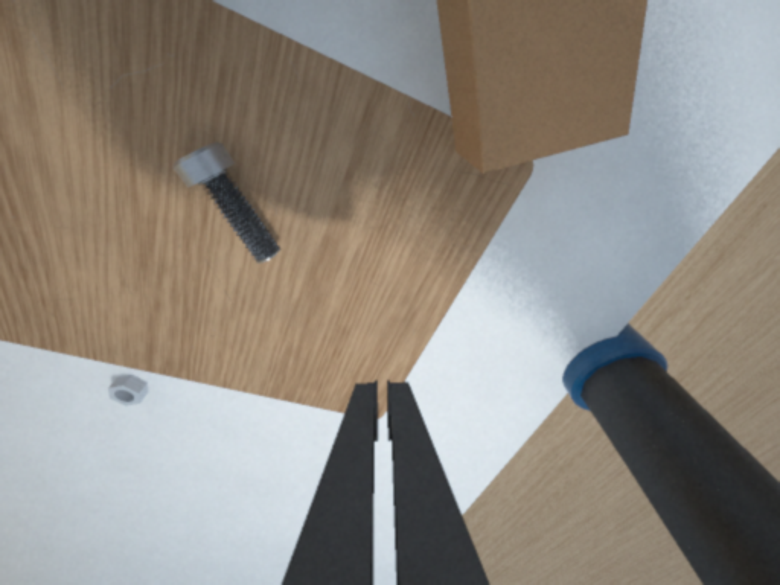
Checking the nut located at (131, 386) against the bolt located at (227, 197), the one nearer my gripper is the bolt.
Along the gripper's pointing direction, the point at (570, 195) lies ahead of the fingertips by 133 mm.
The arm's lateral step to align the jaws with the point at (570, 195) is 135 mm right.
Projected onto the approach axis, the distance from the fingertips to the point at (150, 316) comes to 131 mm.
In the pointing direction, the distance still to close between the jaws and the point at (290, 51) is 129 mm.
